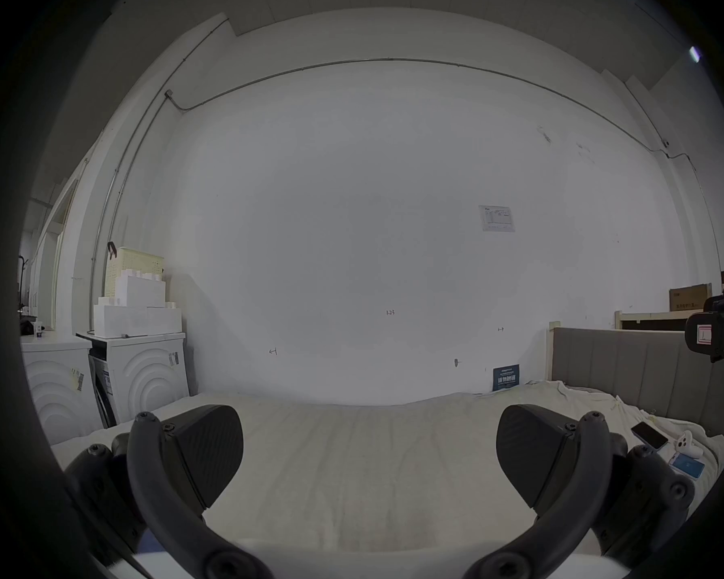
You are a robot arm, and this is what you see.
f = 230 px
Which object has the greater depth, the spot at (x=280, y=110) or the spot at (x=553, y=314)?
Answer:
The spot at (x=280, y=110) is farther.
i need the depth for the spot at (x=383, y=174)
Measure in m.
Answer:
I'd say 1.23 m.
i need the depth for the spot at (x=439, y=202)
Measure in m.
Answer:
1.19 m or so.
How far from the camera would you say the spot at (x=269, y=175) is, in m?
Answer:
1.29 m, roughly.
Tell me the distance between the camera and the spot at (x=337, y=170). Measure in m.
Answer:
Approximately 1.25 m.
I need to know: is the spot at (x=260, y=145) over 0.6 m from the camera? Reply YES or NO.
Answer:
YES.
